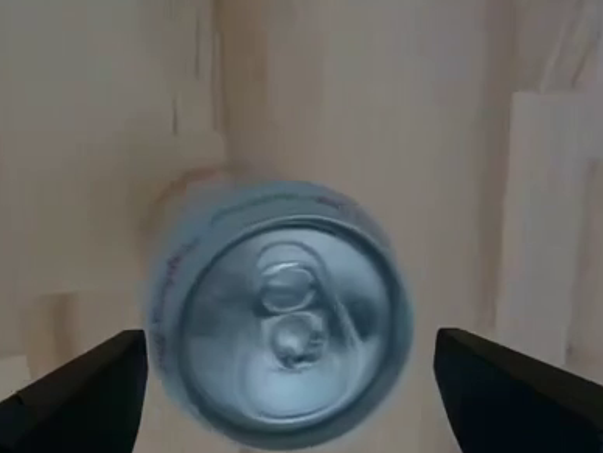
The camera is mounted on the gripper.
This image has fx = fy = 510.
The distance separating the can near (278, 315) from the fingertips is 1cm.
